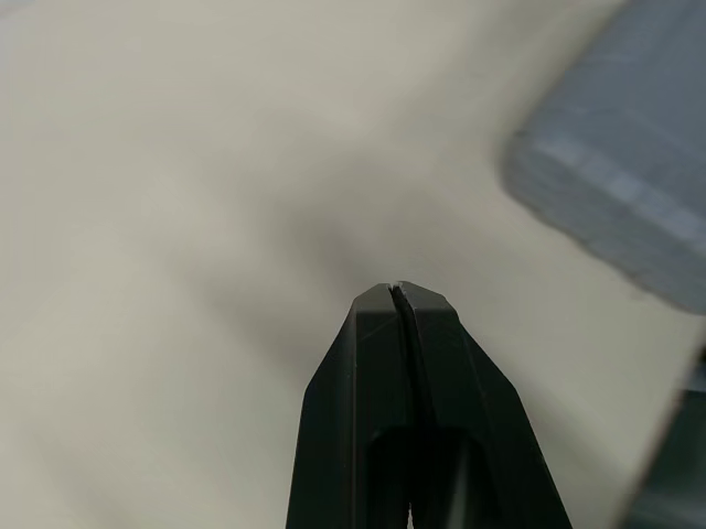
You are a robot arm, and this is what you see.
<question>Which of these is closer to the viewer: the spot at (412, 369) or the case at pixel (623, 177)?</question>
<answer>The spot at (412, 369).</answer>
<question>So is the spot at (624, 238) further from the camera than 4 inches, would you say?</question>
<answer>Yep.</answer>
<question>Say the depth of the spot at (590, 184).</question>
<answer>0.18 meters.</answer>
